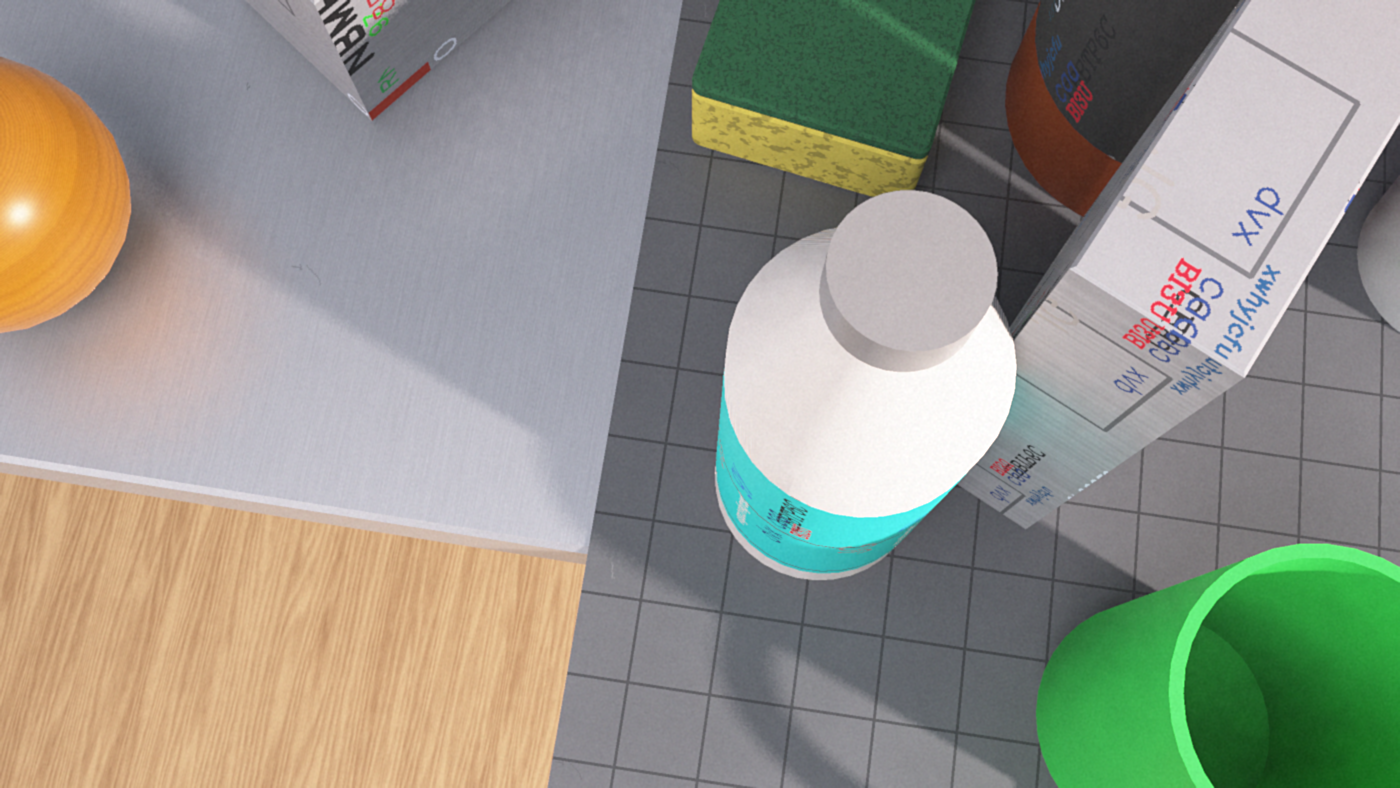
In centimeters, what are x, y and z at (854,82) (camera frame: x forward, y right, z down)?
(39.8, 4.6, -9.2)

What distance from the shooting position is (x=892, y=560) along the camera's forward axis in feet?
1.314

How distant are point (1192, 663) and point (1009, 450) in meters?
0.095

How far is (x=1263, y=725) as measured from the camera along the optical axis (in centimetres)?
38.5

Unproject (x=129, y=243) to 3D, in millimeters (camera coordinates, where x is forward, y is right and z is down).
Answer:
(426, -181, -48)

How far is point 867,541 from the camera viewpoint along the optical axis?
1.087 ft

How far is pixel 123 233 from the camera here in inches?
15.72

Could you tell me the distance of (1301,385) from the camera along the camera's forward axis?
16.38 inches

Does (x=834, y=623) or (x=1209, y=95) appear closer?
(x=1209, y=95)

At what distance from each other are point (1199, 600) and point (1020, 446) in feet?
0.231

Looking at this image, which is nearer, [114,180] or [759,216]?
[114,180]

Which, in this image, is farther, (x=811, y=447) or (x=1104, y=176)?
(x=1104, y=176)

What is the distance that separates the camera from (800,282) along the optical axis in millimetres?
267

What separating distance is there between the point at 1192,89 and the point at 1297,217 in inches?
1.24

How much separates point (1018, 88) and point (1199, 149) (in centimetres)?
17.5

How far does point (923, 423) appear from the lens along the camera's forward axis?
0.262 meters

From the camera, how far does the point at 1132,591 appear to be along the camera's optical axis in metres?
0.399
